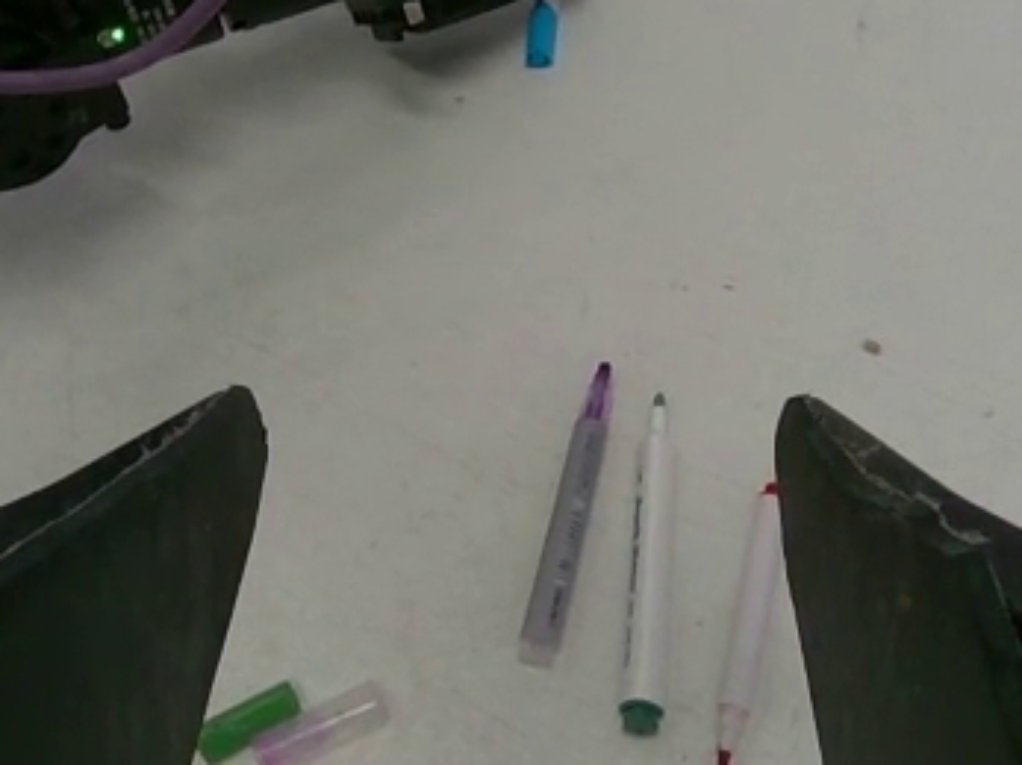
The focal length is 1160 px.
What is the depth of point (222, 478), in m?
0.14
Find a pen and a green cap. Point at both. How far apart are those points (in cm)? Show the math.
Pen: pixel (572, 513), depth ≈ 36.7 cm
Green cap: pixel (231, 728), depth ≈ 34.2 cm
Gap across the image ≈ 11.8 cm
Depth gap = 36.7 - 34.2 = 2.5 cm
Straight-line distance = √(gap across the image² + depth gap²) = √(11.8² + 2.5²) = 12.1 cm
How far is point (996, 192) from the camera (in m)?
0.43
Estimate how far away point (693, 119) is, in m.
0.47
